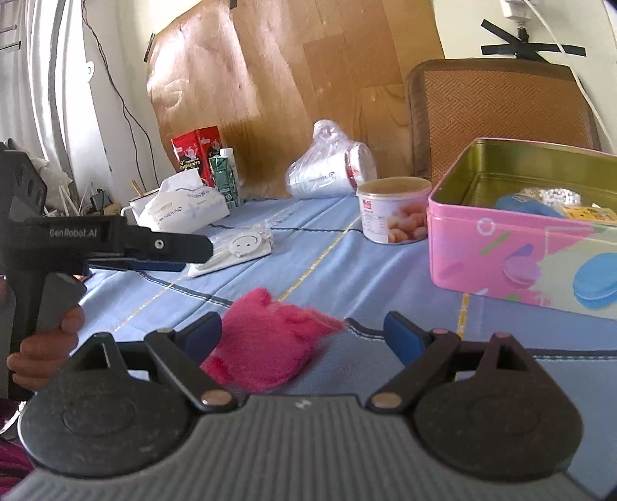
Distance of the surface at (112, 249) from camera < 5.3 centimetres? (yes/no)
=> No
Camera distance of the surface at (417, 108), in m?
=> 0.412 metres
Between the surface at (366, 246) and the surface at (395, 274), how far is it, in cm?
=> 6.7 centimetres
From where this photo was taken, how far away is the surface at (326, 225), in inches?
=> 14.8 inches
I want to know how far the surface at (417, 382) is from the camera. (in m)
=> 0.061 metres
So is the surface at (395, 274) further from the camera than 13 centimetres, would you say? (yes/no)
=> Yes
